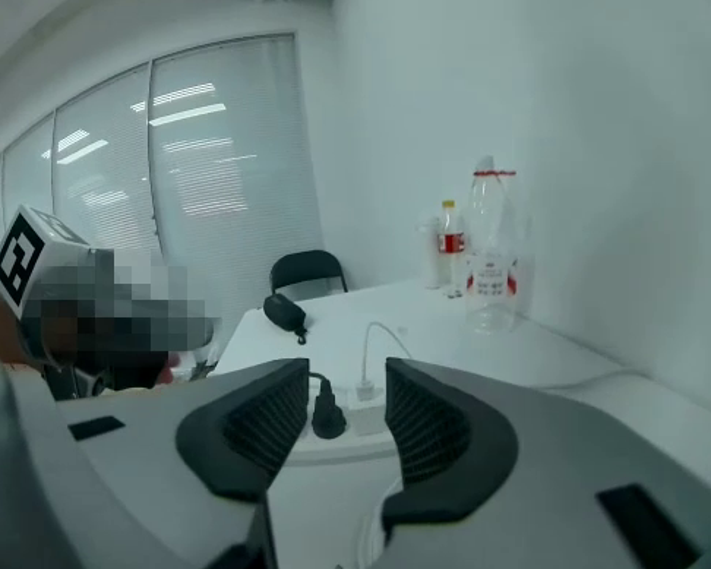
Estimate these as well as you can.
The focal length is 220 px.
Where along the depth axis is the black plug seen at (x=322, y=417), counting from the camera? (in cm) Depth: 22 centimetres.
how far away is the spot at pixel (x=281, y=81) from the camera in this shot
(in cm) 105 centimetres, roughly.
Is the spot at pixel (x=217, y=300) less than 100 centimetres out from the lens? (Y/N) N
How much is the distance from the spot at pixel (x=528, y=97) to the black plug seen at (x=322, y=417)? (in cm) Roughly 54 centimetres in a straight line.
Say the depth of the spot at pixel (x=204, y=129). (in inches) 41 inches, roughly.
